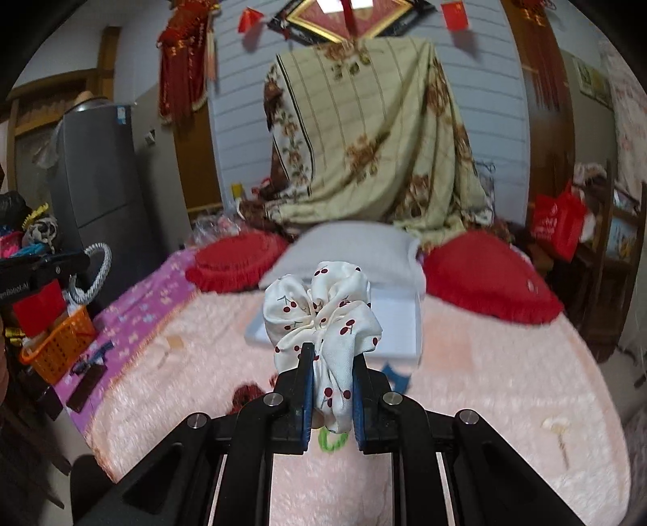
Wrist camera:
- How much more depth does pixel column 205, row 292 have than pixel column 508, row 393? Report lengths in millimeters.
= 394
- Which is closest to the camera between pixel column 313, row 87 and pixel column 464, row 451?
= pixel column 464, row 451
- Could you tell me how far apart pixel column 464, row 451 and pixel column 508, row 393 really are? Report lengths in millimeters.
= 389
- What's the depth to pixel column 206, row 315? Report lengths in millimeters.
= 594
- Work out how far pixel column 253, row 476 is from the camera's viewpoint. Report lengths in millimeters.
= 46
